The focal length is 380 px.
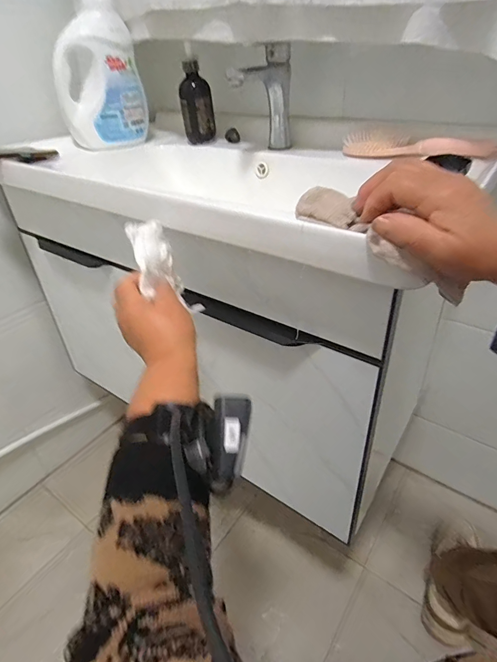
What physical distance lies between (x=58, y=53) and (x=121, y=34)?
0.395ft

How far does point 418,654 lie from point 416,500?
0.313 meters

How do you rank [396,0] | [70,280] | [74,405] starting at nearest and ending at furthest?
1. [396,0]
2. [70,280]
3. [74,405]

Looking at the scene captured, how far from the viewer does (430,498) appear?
0.978 m

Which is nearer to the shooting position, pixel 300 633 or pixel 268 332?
pixel 268 332

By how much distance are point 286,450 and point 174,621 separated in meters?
0.375

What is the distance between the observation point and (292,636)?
76.6 cm

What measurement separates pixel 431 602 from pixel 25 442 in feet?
3.310

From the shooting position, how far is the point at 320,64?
25.81 inches

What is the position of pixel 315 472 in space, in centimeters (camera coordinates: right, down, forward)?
(10.0, 20.8, 57.1)

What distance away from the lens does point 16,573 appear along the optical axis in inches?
34.90

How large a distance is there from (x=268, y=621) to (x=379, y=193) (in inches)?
33.16

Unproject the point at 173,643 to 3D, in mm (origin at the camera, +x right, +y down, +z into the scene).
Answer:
(-40, 167, 215)

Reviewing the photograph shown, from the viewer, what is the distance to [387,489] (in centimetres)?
96.1

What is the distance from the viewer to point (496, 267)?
26.2cm

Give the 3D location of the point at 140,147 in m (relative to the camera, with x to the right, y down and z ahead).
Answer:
(-0.226, -0.388, 0.787)

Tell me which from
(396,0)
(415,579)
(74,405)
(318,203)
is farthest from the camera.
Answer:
(74,405)

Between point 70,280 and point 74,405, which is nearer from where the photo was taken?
point 70,280

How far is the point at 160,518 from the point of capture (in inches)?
10.60

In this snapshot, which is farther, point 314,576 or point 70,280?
point 314,576

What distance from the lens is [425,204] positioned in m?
0.264

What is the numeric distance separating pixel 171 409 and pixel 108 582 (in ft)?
0.393

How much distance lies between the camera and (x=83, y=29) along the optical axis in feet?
2.128
